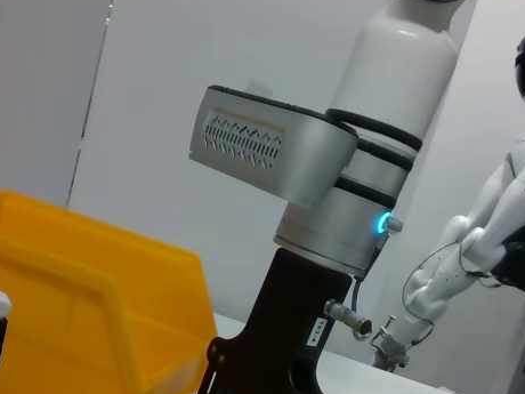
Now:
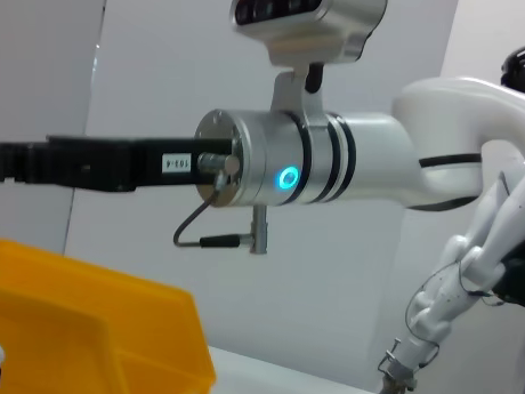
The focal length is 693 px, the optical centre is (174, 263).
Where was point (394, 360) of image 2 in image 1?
[387, 336]
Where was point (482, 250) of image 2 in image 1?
[483, 231]
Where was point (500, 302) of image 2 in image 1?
[497, 283]
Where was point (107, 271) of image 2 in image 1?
[114, 228]
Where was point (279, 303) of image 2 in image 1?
hidden
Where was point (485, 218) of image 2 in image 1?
[489, 200]
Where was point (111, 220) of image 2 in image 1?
[116, 179]
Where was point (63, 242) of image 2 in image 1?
[66, 199]
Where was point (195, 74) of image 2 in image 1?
[212, 32]
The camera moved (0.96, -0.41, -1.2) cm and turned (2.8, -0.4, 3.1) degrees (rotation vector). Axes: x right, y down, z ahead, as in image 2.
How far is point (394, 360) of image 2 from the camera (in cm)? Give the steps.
In image 1: (387, 336)
Lens distortion: small
With the camera's turn undone = (387, 336) rotated by (-2.8, 0.4, -3.1) degrees = (398, 359)
Disparity in x = 398 − 394 = 4 px, too small to triangulate
Estimated depth ≈ 203.3 cm
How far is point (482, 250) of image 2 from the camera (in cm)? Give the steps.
In image 1: (483, 231)
Lens distortion: small
With the camera's turn undone = (483, 231) rotated by (-2.8, 0.4, -3.1) degrees = (487, 248)
Disparity in x = 487 − 482 = 5 px, too small to triangulate
Estimated depth ≈ 185.6 cm
